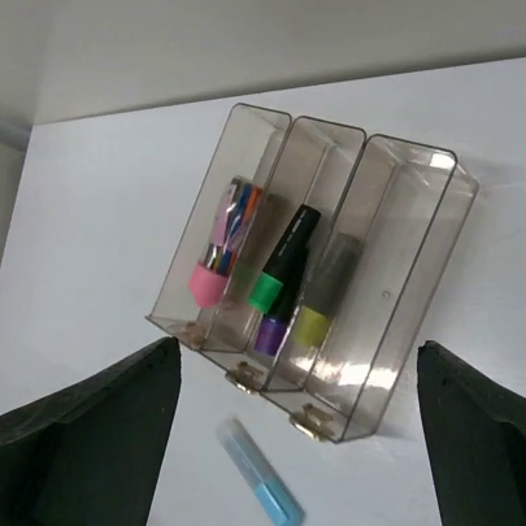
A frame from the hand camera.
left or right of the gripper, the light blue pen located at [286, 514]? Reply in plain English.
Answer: Going by the photo, left.
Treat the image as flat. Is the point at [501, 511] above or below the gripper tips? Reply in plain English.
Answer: In the image, the point at [501, 511] is below the gripper tips.
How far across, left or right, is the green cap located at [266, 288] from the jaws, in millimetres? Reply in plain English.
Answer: Maybe 41 mm to the left.
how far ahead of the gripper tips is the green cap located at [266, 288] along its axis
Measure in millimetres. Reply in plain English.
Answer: About 214 mm along the axis.
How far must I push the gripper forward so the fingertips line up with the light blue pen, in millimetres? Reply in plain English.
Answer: Estimated 48 mm.
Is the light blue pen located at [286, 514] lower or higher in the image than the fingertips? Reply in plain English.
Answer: In the image, the light blue pen located at [286, 514] appears lower than the fingertips.
